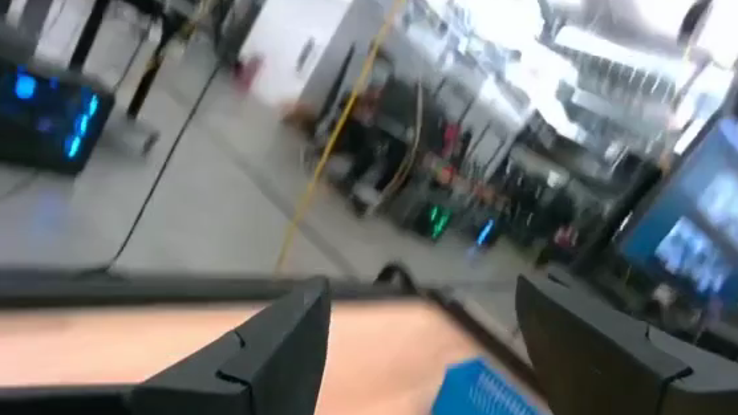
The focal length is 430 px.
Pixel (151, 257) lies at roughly two hundred one centimetres from the camera.
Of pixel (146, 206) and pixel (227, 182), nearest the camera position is pixel (146, 206).
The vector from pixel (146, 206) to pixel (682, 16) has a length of four hundred sixty-five centimetres.
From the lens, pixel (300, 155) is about four hundred ninety-nine centimetres away.
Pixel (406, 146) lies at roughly four hundred eighty centimetres from the camera.
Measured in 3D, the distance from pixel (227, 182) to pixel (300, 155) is one hundred seventy-one centimetres.
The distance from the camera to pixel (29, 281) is thirty-three centimetres.
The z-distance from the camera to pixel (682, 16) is three hundred eighty-one centimetres.
